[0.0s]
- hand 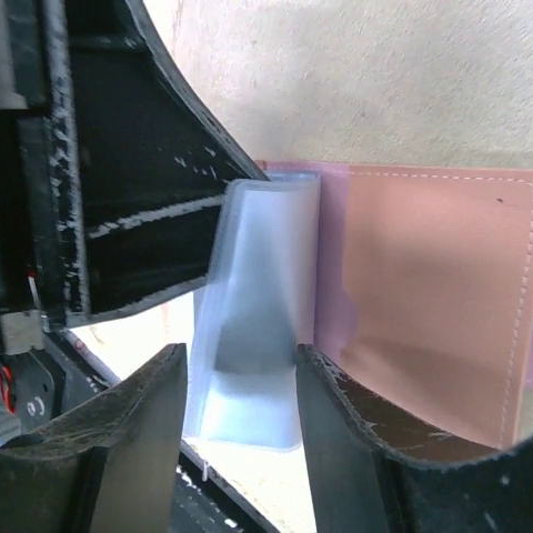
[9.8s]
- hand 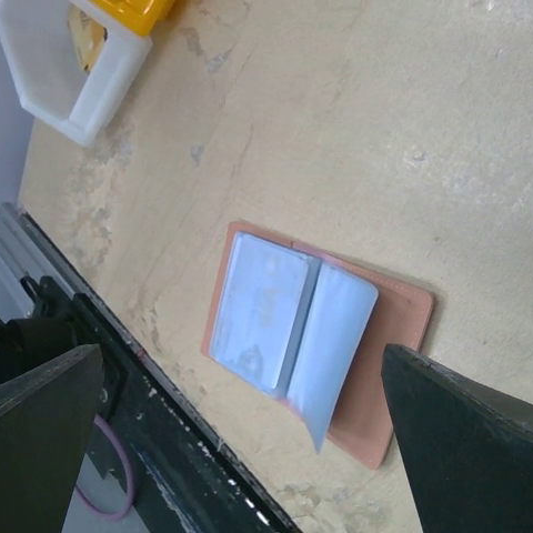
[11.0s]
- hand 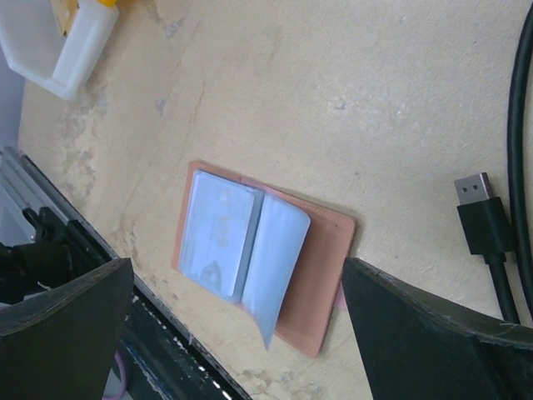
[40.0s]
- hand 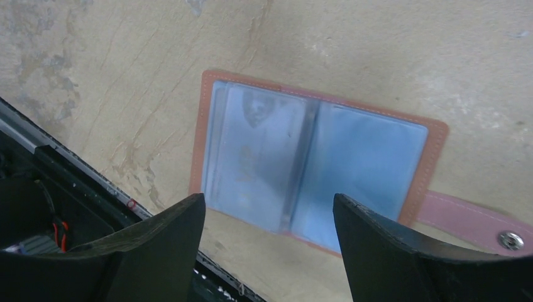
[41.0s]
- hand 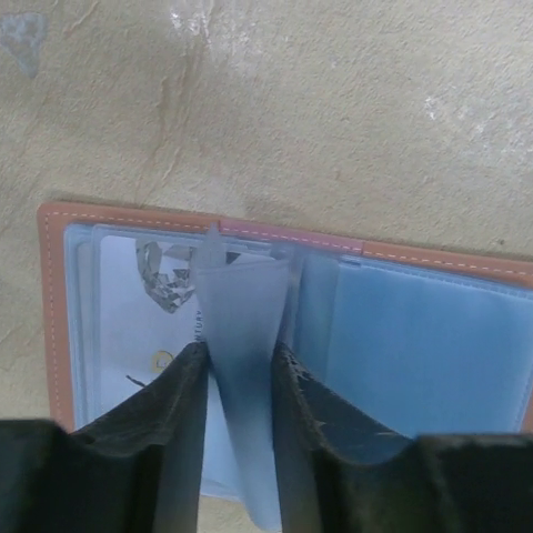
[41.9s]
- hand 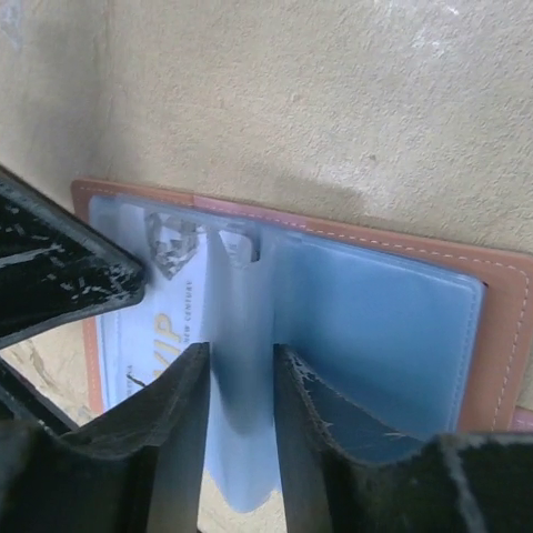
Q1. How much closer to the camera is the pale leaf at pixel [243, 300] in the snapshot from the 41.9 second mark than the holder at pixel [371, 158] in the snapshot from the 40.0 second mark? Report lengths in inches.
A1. 1.0 inches

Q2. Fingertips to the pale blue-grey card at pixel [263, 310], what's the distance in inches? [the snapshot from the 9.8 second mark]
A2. Approx. 6.7 inches

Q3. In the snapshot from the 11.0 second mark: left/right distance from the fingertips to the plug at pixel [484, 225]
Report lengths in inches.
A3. Right by 4.8 inches

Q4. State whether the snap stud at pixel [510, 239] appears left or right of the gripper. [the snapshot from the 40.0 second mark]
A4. Right

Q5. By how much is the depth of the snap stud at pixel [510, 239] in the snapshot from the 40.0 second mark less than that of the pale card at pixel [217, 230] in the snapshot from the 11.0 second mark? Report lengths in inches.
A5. 5.6 inches

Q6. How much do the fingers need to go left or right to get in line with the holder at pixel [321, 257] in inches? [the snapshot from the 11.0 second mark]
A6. Right by 2.2 inches

